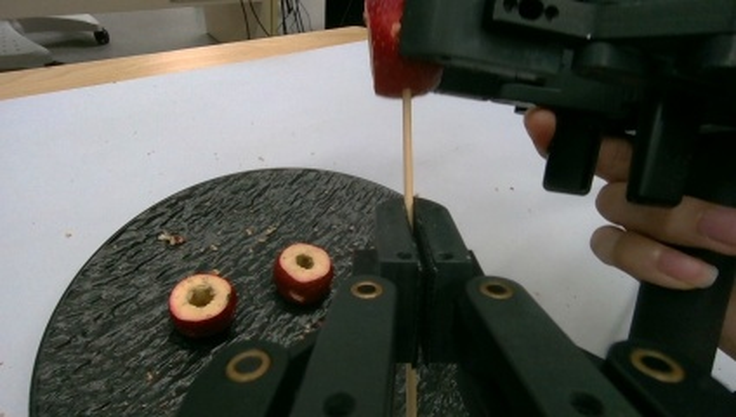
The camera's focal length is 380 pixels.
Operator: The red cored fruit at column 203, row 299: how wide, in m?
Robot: About 0.028 m
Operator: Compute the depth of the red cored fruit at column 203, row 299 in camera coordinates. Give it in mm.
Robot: About 177 mm
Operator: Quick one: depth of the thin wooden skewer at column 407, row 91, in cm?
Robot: About 10.6 cm
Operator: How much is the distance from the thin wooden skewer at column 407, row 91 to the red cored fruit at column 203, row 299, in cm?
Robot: About 13.7 cm
